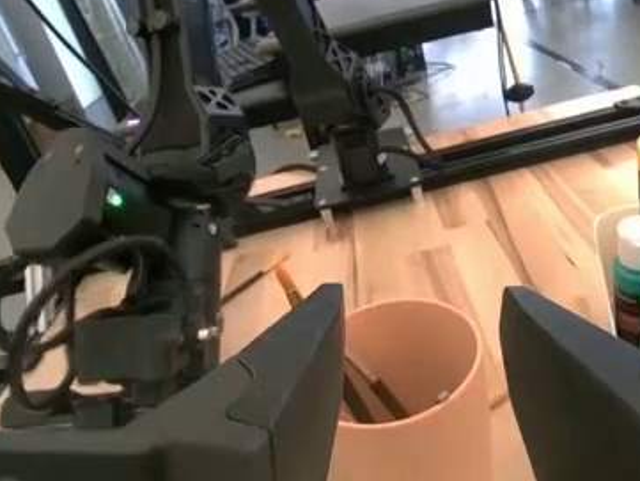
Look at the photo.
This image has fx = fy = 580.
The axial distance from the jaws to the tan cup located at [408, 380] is 14 cm.
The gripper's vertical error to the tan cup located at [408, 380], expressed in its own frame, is 11 cm down.
